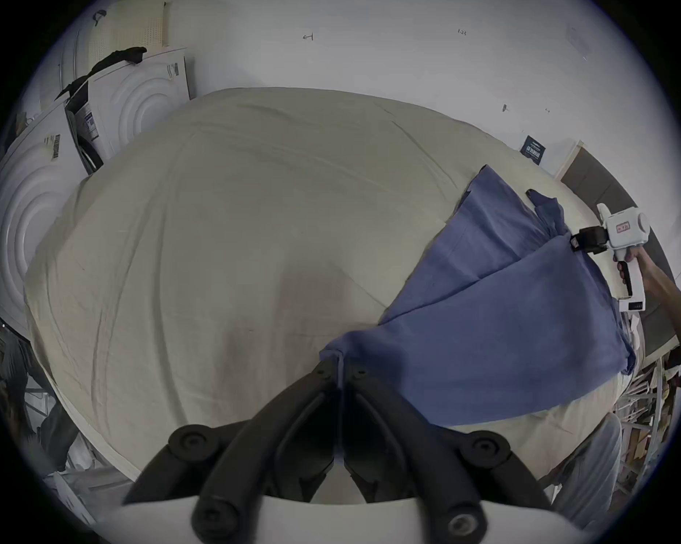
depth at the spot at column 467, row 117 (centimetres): 70
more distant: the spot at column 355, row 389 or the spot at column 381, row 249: spot at column 381, row 249
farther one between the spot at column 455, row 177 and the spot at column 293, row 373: spot at column 455, row 177
